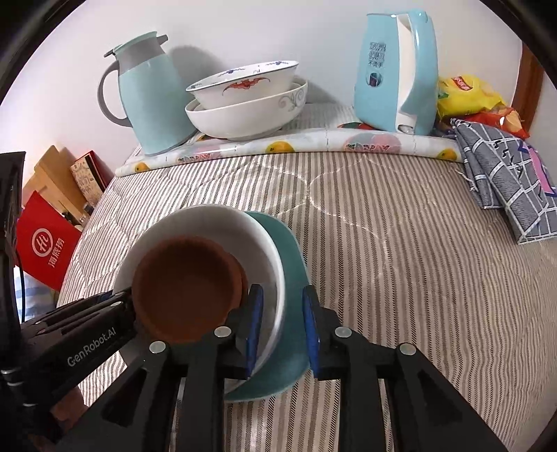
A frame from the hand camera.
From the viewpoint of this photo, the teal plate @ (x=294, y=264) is 142 millimetres away.
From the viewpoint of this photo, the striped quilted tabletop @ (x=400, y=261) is 177 millimetres away.
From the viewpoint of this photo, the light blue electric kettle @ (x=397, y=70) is 189 millimetres away.
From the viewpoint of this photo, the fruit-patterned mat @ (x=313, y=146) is 261 millimetres away.
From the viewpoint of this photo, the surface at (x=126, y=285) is 121 millimetres away.
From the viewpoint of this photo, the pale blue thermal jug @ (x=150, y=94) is 248 millimetres away.
